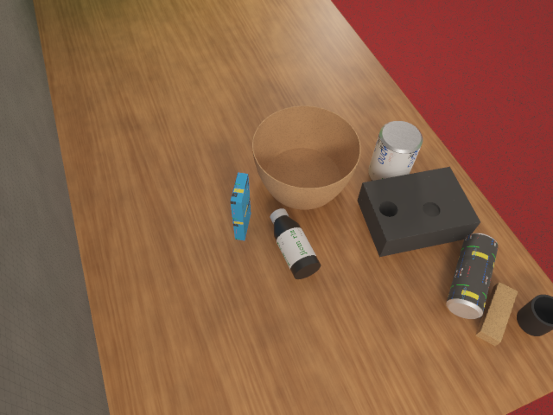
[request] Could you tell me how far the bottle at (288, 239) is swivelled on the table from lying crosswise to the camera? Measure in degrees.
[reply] around 66 deg
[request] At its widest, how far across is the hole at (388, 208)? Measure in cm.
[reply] around 3.1 cm
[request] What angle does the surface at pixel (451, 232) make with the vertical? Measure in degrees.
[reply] around 1 deg
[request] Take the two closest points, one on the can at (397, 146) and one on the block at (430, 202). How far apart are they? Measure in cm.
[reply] around 0.8 cm
